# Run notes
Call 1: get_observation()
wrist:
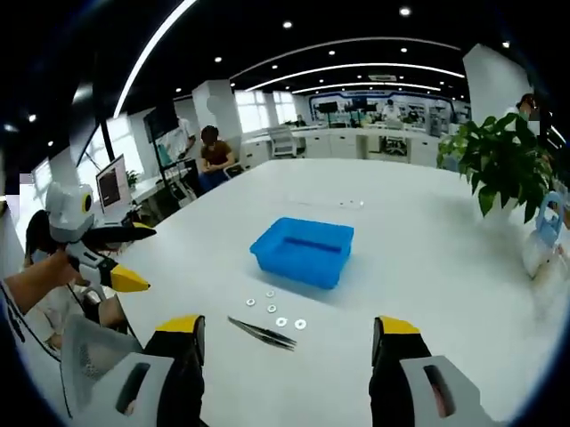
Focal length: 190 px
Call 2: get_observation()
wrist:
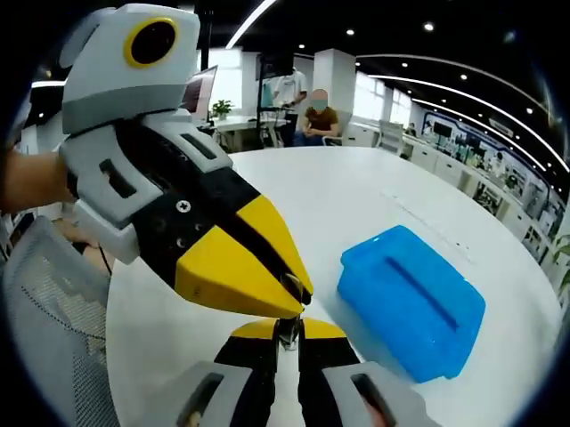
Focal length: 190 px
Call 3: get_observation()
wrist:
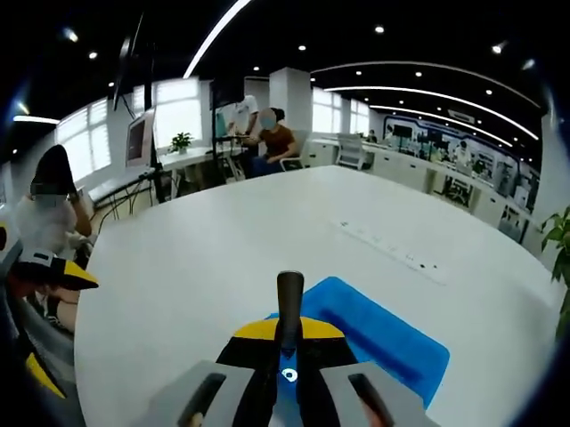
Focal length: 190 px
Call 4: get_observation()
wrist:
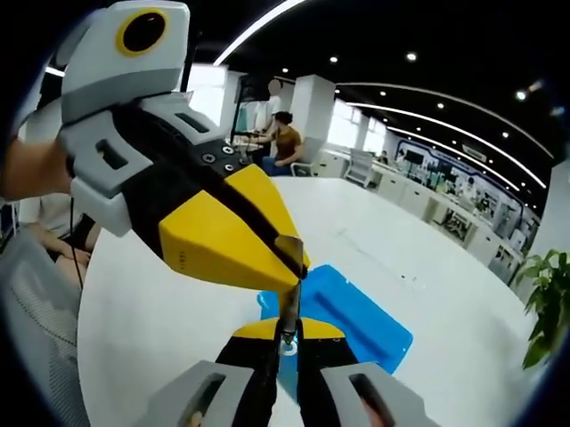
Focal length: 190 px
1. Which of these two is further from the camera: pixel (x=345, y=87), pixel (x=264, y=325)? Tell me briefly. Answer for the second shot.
That would be pixel (x=345, y=87).
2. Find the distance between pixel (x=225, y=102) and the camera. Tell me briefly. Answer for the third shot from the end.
Depth: 265.6 centimeters.
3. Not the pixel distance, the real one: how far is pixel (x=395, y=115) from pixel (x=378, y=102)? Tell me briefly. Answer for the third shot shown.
Around 74.3 centimeters, point to point.
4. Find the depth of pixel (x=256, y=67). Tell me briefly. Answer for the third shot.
Estimated at 310.5 centimeters.
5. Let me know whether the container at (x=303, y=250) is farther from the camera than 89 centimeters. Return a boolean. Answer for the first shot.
false
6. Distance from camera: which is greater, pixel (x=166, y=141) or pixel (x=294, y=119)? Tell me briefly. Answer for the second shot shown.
Farther: pixel (x=294, y=119)
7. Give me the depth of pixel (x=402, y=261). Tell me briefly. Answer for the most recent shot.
Approximately 40.4 centimeters.
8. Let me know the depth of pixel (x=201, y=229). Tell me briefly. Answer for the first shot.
Maybe 55.9 centimeters.
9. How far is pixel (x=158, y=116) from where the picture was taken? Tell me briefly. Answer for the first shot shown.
137.8 centimeters or so.
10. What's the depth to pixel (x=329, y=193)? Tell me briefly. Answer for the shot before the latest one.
Roughly 60.1 centimeters from the viewpoint.
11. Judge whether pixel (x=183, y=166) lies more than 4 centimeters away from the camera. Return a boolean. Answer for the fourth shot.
true
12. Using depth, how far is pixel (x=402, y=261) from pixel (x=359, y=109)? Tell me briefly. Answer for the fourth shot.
Close to 598.2 centimeters.
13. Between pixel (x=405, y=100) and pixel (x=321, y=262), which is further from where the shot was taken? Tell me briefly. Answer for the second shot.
Pixel (x=405, y=100) is the farther one.
